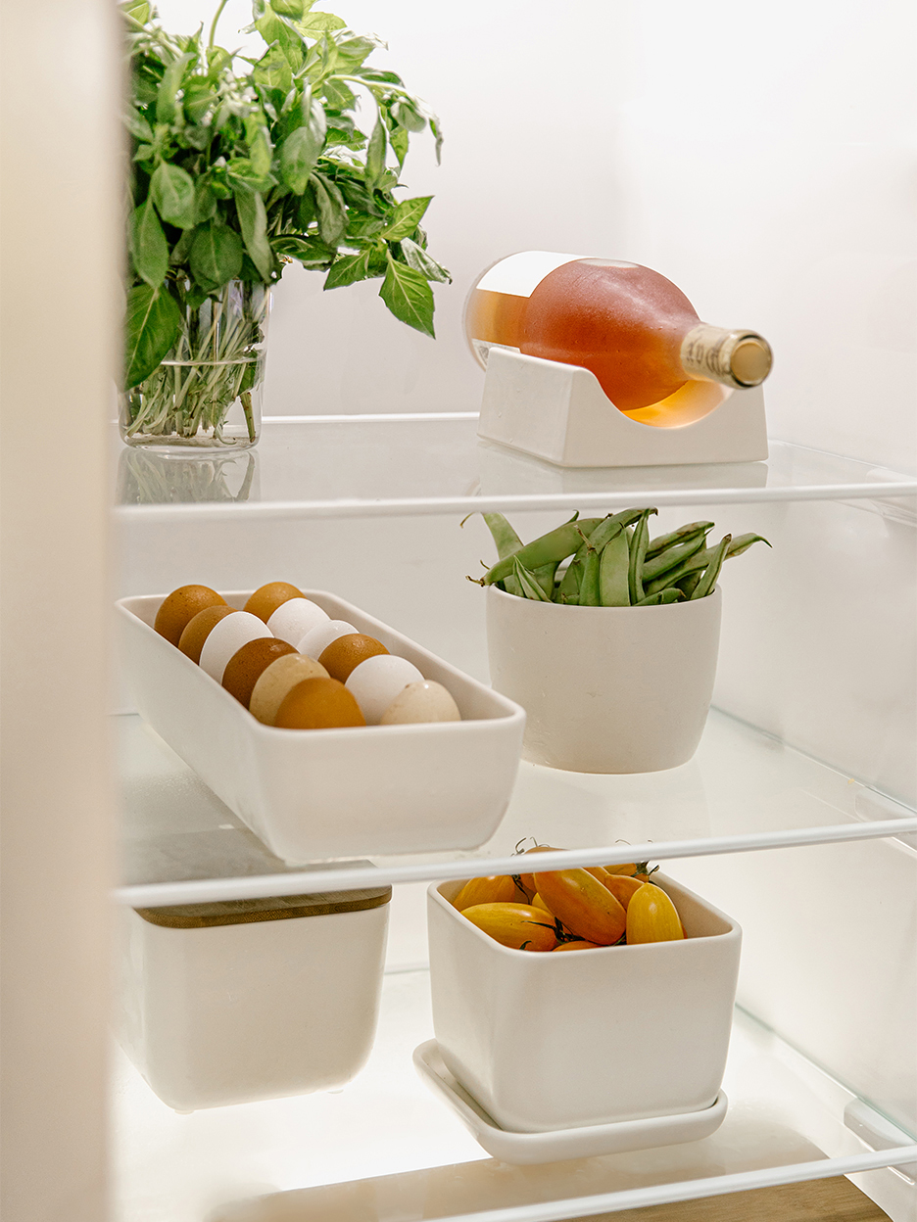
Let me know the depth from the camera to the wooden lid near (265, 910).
roughly 122.9 cm
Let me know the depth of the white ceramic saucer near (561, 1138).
roughly 124.3 cm
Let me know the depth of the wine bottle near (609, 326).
roughly 121.3 cm
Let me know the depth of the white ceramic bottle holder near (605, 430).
roughly 118.9 cm
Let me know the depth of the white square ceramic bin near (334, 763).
roughly 110.9 cm
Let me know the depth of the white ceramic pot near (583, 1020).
roughly 124.2 cm
